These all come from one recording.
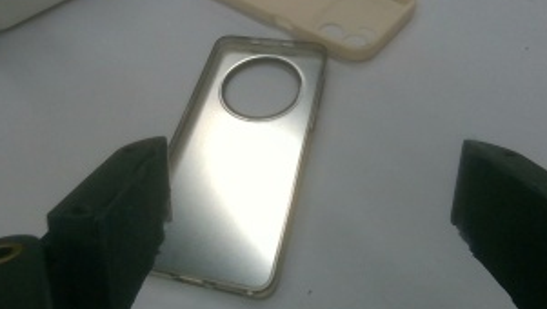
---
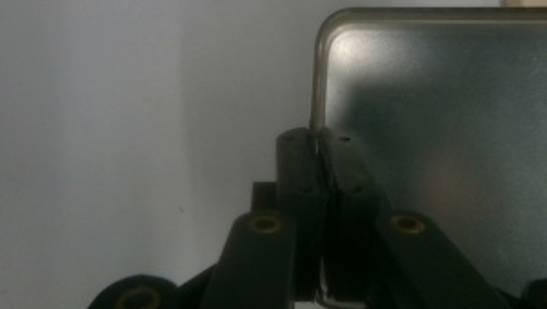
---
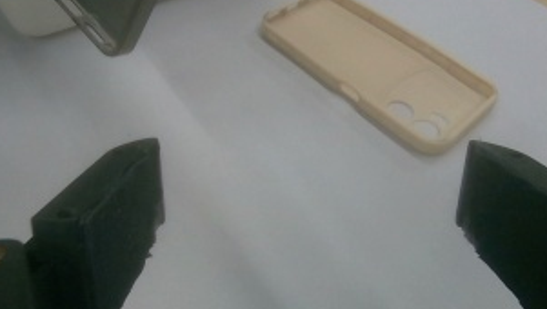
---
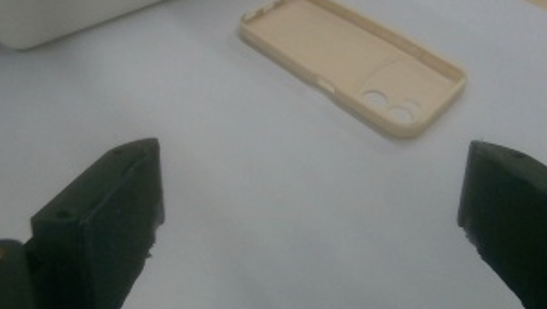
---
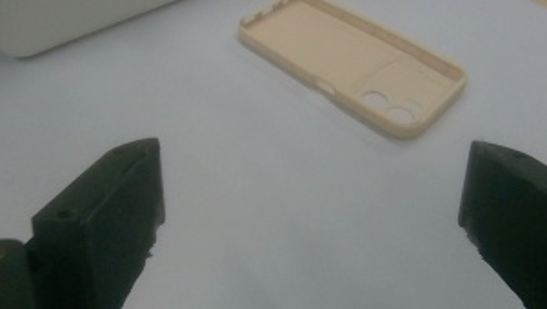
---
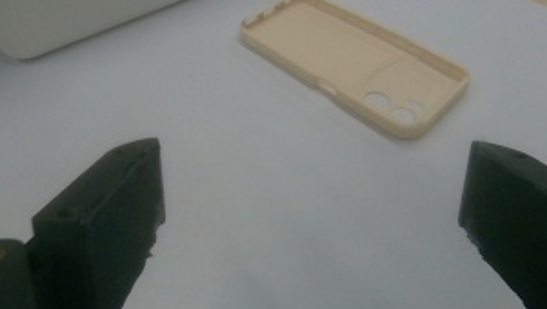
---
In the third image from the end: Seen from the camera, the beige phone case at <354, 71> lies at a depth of 29 centimeters.
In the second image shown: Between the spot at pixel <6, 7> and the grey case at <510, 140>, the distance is 19 centimeters.
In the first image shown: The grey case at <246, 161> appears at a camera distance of 23 centimeters.
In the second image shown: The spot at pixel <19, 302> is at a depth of 15 centimeters.
